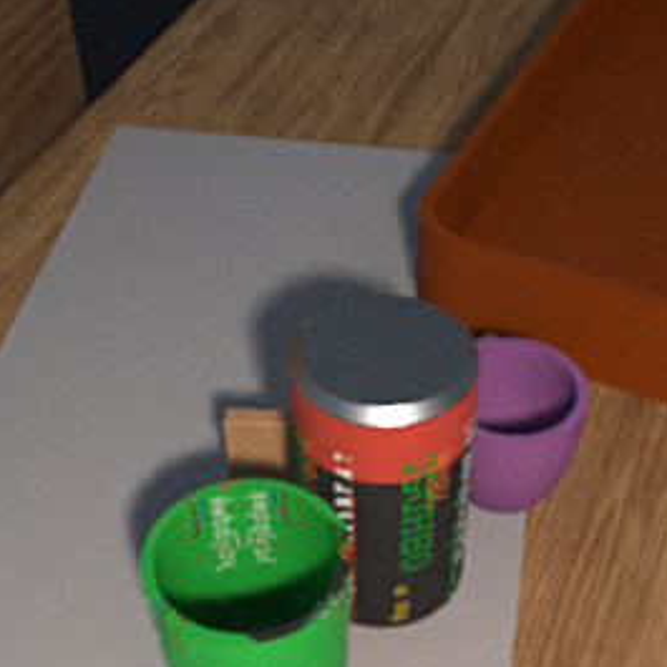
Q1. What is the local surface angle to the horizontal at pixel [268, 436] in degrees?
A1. 88

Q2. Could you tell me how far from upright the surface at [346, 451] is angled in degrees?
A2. 0

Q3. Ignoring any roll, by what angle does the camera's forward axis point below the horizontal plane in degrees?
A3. 41

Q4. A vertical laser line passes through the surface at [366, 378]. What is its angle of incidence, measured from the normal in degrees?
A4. 0

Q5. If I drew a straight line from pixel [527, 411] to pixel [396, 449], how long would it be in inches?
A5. 6

